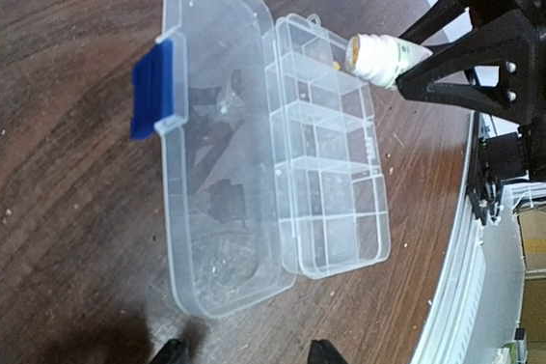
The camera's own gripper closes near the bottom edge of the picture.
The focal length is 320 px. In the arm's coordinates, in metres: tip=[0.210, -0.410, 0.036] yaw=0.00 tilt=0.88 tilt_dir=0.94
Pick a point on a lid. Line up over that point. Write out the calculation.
Lid: at (274, 184)
Spot straight below the gripper: (207, 340)
Gap right in the image ≈ 0.024 m
Gap up in the image ≈ 0.063 m
Image right, in the arm's axes = (cos(yaw), sin(yaw)) = (cos(0.00), sin(0.00)) = (1.000, 0.000)
Image up, in the arm's axes = (-sin(yaw), cos(yaw)) = (0.000, 1.000)
Move = gap right · image right + gap up · image up = 0.024 · (1.000, 0.000) + 0.063 · (0.000, 1.000) = (0.024, 0.063) m
Goal = tip + move = (0.210, -0.410) + (0.024, 0.063) = (0.234, -0.347) m
Length of the move = √(0.024² + 0.063²) = 0.067 m
Lined up already (within 0.02 m)? 0.067 ≥ 0.02, so no
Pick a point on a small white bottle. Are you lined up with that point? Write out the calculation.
Small white bottle: at (377, 59)
Spot straight below the gripper: (207, 340)
Gap right in the image ≈ 0.071 m
Gap up in the image ≈ 0.131 m
Image right, in the arm's axes = (cos(yaw), sin(yaw)) = (cos(0.00), sin(0.00)) = (1.000, 0.000)
Image up, in the arm's axes = (-sin(yaw), cos(yaw)) = (0.000, 1.000)
Move = gap right · image right + gap up · image up = 0.071 · (1.000, 0.000) + 0.131 · (0.000, 1.000) = (0.071, 0.131) m
Goal = tip + move = (0.210, -0.410) + (0.071, 0.131) = (0.281, -0.279) m
Length of the move = √(0.071² + 0.131²) = 0.149 m
Lined up (within 0.02 m)? 0.149 ≥ 0.02, so no
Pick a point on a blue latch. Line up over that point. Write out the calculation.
Blue latch: at (152, 71)
Spot straight below the gripper: (207, 340)
Gap right in the image ≈ -0.039 m
Gap up in the image ≈ 0.080 m
Image right, in the arm's axes = (cos(yaw), sin(yaw)) = (cos(0.00), sin(0.00)) = (1.000, 0.000)
Image up, in the arm's axes = (-sin(yaw), cos(yaw)) = (0.000, 1.000)
Move = gap right · image right + gap up · image up = -0.039 · (1.000, 0.000) + 0.080 · (0.000, 1.000) = (-0.039, 0.080) m
Goal = tip + move = (0.210, -0.410) + (-0.039, 0.080) = (0.171, -0.330) m
Length of the move = √((-0.039)² + 0.080²) = 0.089 m
Lined up already (within 0.02 m)? 0.089 ≥ 0.02, so no
